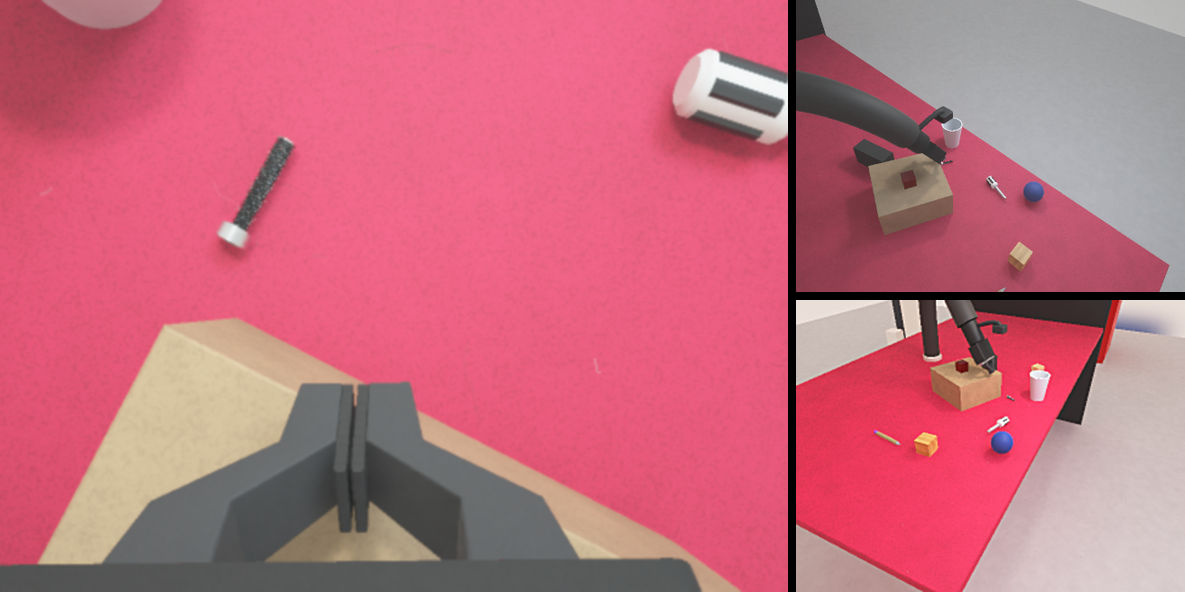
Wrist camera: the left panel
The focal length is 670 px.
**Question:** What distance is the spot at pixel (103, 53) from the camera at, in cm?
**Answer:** 24.7 centimeters

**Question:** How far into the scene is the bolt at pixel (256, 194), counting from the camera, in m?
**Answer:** 0.241 meters

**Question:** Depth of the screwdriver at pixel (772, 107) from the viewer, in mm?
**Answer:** 236 millimeters

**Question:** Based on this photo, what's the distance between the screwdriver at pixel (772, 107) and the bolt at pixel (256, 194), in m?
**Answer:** 0.185 meters

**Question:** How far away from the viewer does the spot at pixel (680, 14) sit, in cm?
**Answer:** 26.1 centimeters

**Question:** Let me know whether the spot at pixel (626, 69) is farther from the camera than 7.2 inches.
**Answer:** yes

